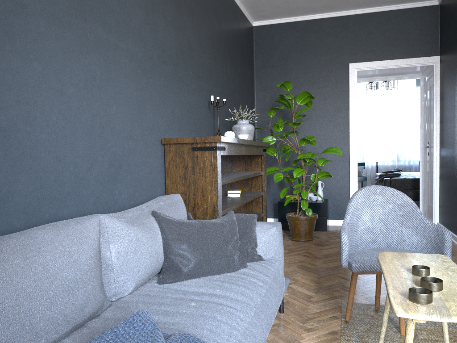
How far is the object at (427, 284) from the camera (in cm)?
141.3
